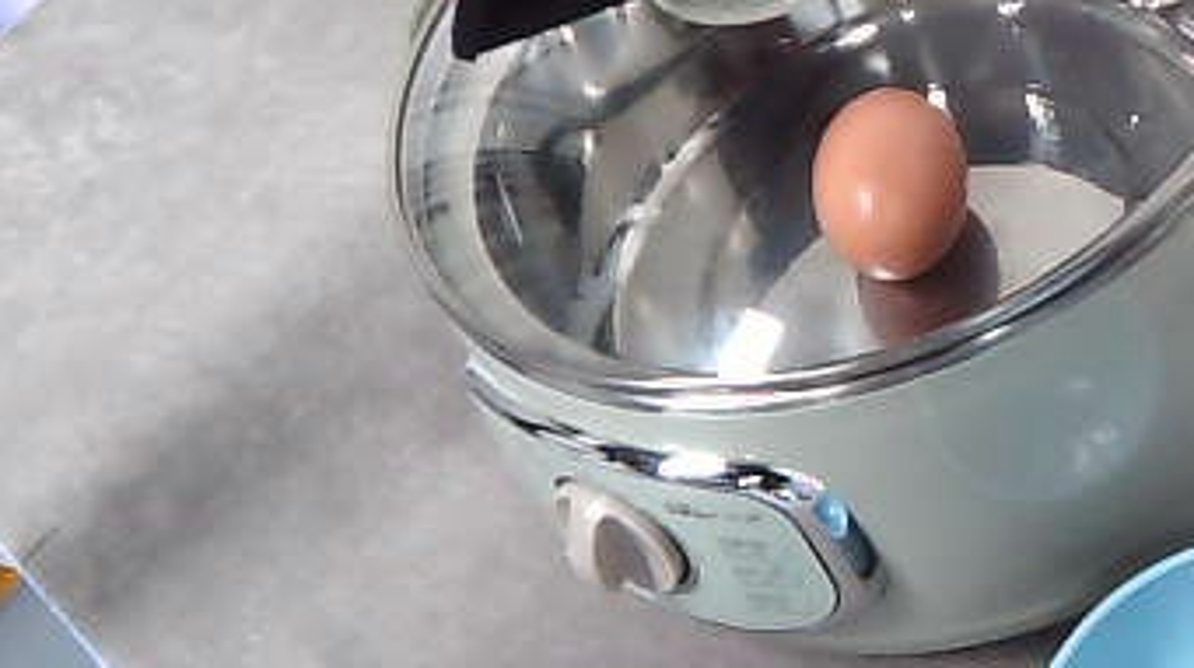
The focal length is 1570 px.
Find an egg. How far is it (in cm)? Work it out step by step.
Location: (891, 152)
Endpoints: (889, 89), (889, 278)
Size in the image = 278 - 89 = 189 px
True size ≈ 5.1 cm
Distance = focal length · true size / size in the image = 1570 · 5.1 / 189 = 42.4 cm
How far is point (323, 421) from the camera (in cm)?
59.0
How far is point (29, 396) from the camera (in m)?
0.662
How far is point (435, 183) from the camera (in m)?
0.427
